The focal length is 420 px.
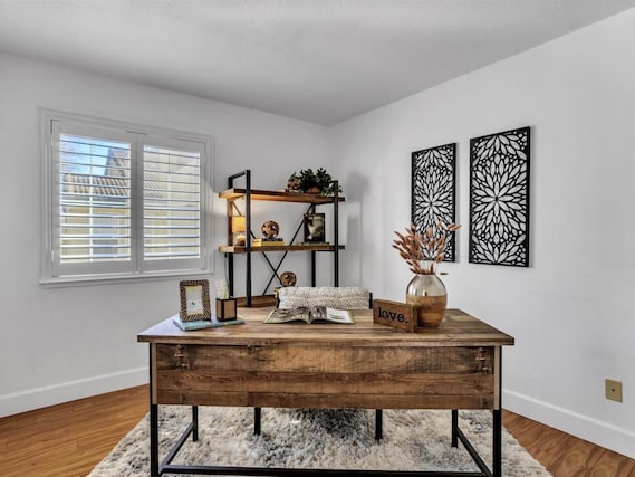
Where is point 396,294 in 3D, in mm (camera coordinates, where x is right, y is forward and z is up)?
(723, 3810, -510)

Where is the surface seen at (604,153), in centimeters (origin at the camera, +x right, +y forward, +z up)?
(170, 249, 50)

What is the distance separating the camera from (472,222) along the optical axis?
3172 mm

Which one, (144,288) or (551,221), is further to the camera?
(144,288)

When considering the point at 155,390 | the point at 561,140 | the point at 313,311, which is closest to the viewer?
the point at 155,390

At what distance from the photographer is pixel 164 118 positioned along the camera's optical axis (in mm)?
3505

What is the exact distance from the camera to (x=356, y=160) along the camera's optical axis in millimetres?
4316

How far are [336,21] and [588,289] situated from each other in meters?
2.22

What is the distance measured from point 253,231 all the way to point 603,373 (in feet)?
9.60

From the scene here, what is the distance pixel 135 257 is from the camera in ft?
11.0

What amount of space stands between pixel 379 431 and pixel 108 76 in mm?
3208

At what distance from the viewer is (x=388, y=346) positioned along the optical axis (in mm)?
1760

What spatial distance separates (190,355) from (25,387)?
1.94m

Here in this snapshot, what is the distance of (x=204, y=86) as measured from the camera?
343 cm

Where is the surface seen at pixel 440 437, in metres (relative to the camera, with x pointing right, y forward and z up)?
(0.73, 2.47, -1.18)

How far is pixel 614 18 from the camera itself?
2.44 m

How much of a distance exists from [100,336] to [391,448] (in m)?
2.31

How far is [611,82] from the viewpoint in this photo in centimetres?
247

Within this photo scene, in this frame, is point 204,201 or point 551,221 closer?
point 551,221

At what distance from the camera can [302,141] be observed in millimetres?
4431

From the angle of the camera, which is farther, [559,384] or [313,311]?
[559,384]

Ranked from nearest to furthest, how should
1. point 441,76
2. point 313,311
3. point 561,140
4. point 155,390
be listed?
point 155,390 < point 313,311 < point 561,140 < point 441,76

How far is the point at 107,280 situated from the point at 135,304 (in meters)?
0.30
